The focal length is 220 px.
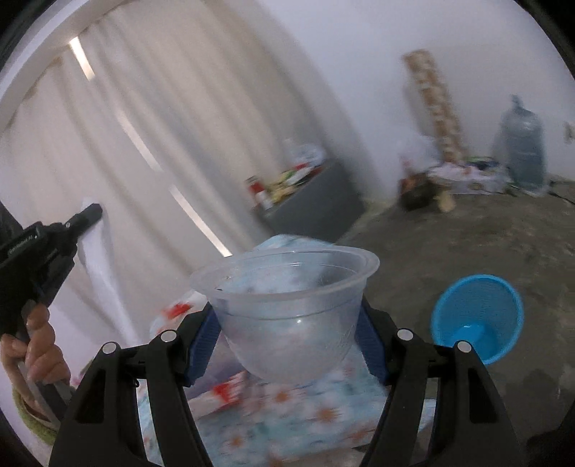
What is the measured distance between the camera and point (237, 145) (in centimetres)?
130.8

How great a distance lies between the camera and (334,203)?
4.177 ft

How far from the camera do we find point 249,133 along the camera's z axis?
130.7cm

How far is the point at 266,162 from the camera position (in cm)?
139.9

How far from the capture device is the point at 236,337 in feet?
0.290

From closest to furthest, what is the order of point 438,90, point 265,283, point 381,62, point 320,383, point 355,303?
point 355,303 < point 265,283 < point 320,383 < point 438,90 < point 381,62

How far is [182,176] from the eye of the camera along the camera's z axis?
1.166 metres

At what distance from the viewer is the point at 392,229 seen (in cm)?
110.3

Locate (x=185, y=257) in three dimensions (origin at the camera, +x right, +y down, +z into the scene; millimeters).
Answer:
(-641, 128, 1328)

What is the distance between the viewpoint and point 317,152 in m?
1.367

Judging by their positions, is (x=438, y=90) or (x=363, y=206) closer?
(x=438, y=90)

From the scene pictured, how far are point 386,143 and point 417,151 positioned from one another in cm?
21.2

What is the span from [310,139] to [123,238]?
1437mm

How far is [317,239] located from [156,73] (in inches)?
57.89

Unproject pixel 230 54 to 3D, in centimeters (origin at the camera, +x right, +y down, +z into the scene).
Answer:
(-36.5, -123.5, 108.2)

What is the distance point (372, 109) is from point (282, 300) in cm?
138.6

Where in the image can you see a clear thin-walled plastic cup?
[287,308]

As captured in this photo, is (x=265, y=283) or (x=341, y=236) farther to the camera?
(x=341, y=236)
